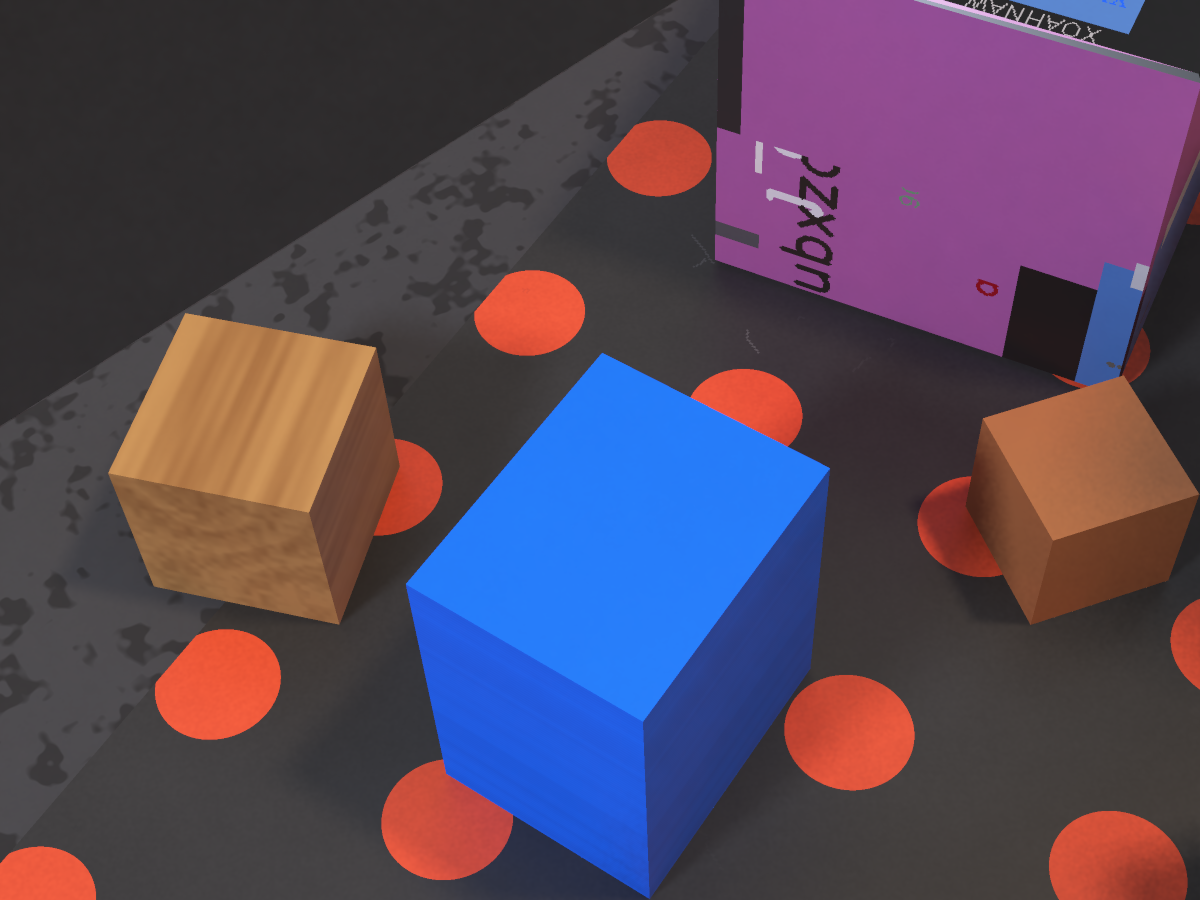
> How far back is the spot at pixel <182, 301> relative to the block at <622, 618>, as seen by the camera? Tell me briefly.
Just about 1.190 m.
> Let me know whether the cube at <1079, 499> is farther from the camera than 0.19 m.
yes
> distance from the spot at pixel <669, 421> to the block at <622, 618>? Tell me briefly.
About 0.031 m apart.
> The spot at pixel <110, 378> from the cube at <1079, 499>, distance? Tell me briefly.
Just about 0.163 m.
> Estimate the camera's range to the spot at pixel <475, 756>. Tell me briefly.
Maybe 0.284 m.
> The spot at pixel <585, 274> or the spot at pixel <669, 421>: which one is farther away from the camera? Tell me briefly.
The spot at pixel <585, 274> is deeper.
